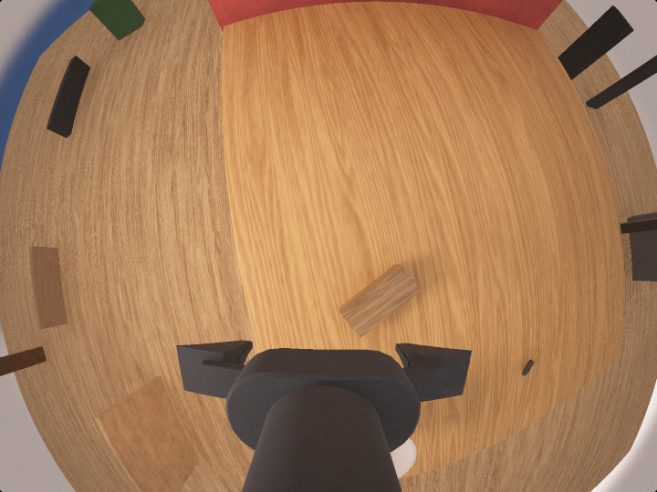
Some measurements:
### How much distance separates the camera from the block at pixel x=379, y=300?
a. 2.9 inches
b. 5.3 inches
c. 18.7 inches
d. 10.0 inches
d

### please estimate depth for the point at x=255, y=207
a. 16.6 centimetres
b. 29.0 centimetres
b

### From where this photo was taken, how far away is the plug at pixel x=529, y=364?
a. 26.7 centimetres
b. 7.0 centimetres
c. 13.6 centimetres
a

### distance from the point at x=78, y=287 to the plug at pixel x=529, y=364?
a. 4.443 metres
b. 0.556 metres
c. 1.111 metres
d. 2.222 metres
d

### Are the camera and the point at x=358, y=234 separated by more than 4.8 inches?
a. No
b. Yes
b

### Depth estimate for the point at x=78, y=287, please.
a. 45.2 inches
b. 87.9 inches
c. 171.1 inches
a

